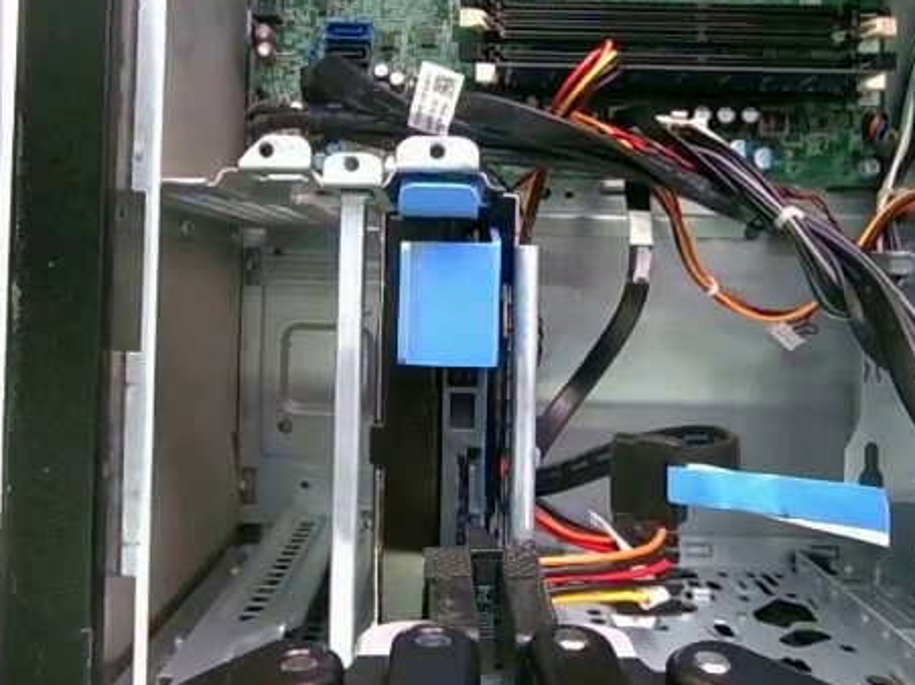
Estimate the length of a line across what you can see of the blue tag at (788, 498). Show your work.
Real size ≈ 3.4 cm
Edges: (669, 475), (892, 519)
Apparent size = √((892 - 669)² + (519 - 475)²) = 227 px
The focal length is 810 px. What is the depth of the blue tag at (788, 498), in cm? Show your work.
Distance from the camera = focal length · real size / apparent size = 810 · 3.4 / 227 = 12.1 cm
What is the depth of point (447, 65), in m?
0.311
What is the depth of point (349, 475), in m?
0.171
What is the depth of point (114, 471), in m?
0.158
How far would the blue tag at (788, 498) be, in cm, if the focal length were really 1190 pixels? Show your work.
Distance from the camera = focal length · real size / apparent size = 1190 · 3.4 / 227 = 17.8 cm
